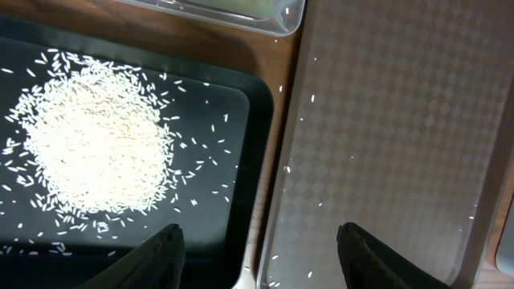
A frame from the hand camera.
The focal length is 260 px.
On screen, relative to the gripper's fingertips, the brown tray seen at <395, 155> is higher.
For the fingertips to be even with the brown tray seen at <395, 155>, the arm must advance 185 mm.
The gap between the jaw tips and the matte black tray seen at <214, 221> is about 162 mm.
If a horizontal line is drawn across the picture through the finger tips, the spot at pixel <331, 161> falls above it.
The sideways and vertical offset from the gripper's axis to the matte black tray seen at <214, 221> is 41 mm to the left and 102 mm down.
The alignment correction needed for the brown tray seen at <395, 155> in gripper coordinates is 152 mm to the right and 66 mm down.
